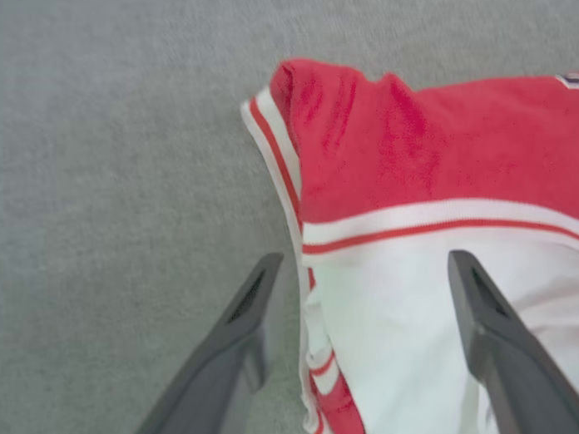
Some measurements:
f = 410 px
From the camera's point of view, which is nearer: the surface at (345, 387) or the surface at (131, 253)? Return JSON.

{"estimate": "surface at (345, 387)"}

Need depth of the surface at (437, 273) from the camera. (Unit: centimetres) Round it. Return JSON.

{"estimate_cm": 16}

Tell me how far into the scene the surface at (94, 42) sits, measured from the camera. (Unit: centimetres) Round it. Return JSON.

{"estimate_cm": 22}

